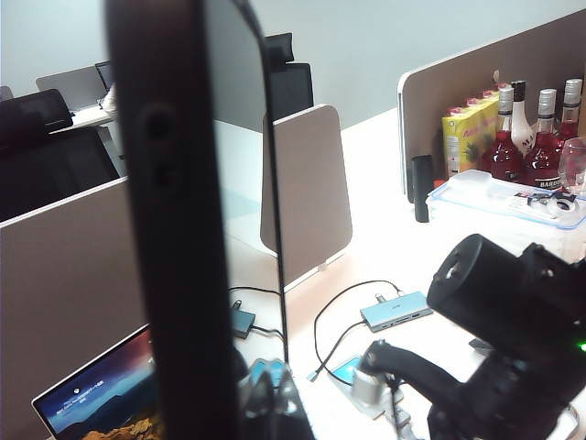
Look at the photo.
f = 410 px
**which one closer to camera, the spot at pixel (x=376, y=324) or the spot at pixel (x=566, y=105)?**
the spot at pixel (x=376, y=324)

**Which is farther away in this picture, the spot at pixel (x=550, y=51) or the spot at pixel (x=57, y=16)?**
the spot at pixel (x=57, y=16)

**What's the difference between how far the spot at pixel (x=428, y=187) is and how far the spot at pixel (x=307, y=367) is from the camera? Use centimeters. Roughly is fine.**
32 cm

